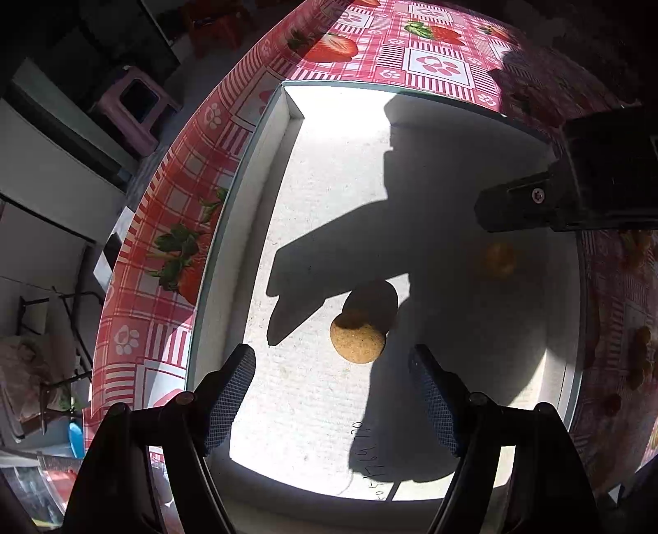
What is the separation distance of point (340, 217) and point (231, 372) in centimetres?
10.3

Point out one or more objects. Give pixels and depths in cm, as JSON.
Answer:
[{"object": "brown fruit", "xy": [357, 343], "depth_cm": 11.5}, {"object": "white tray", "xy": [263, 173], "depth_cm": 14.9}]

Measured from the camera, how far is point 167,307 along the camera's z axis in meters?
0.13

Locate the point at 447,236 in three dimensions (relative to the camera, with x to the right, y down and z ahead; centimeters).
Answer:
(6.8, -2.6, 13.7)

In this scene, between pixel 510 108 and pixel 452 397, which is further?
pixel 510 108

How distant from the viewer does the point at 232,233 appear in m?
0.13

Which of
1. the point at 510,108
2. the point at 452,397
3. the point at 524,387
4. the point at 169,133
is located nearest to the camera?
the point at 452,397

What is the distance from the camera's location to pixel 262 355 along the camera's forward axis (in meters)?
0.13

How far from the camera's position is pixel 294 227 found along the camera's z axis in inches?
5.78

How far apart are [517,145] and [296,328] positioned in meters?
0.20

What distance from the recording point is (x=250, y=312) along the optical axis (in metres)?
0.14

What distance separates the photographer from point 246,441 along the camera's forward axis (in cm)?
12.3

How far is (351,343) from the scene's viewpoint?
11.5 cm

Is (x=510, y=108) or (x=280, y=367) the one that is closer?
(x=280, y=367)

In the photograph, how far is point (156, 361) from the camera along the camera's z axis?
12.4 centimetres

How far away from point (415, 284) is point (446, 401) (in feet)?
0.24

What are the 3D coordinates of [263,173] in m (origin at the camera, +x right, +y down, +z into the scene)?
(-0.044, -0.069, 0.149)

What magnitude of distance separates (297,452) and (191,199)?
164 millimetres
